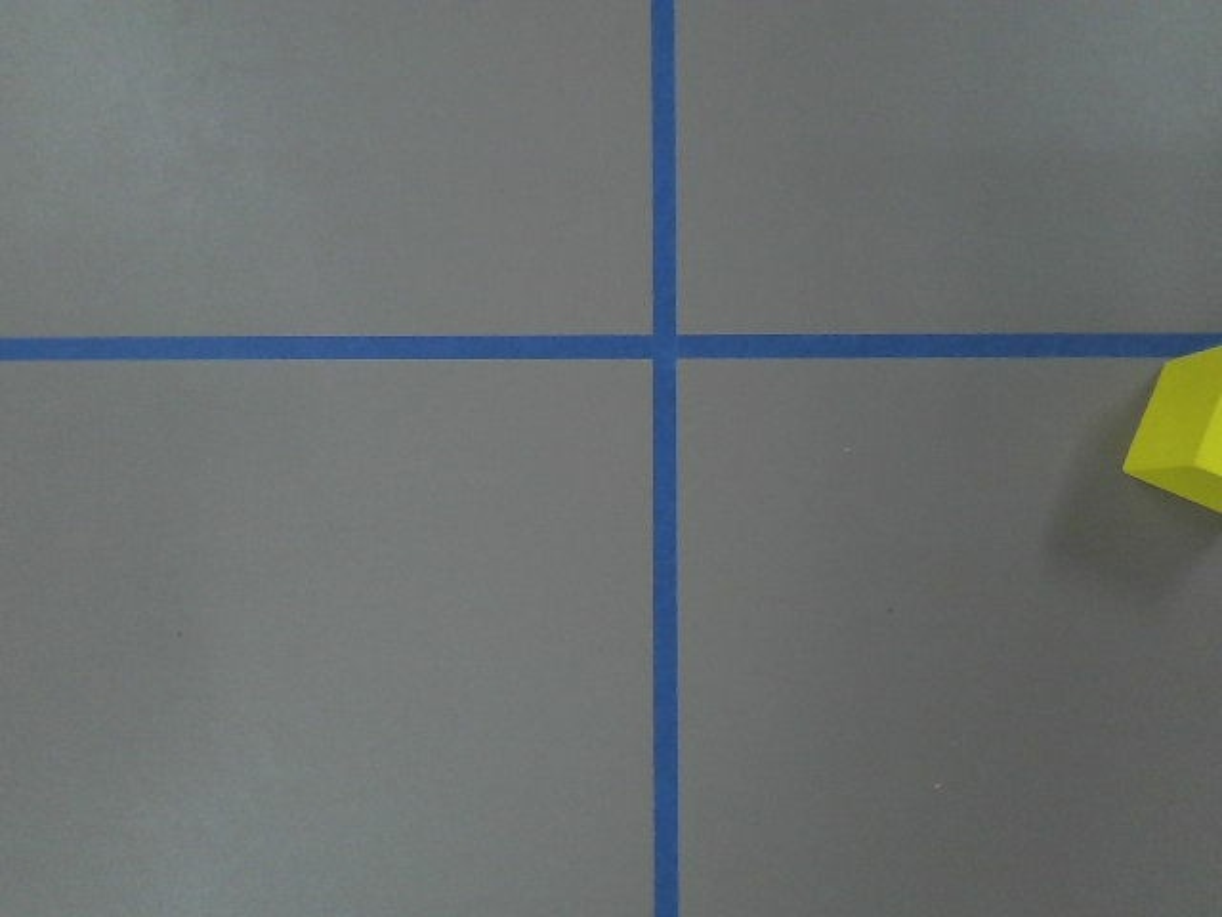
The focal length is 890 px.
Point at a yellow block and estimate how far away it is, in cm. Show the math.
Position in the image: (1182, 432)
Edges: (1172, 360), (1172, 493)
Size in the image = 493 - 360 = 133 px
Real size: about 5.3 cm
Distance from the camera = focal length * real size / size in the image = 890 * 5.3 / 133 = 35.5 cm
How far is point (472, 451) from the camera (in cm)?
37.5
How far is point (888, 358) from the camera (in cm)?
36.7
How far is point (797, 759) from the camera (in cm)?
36.3
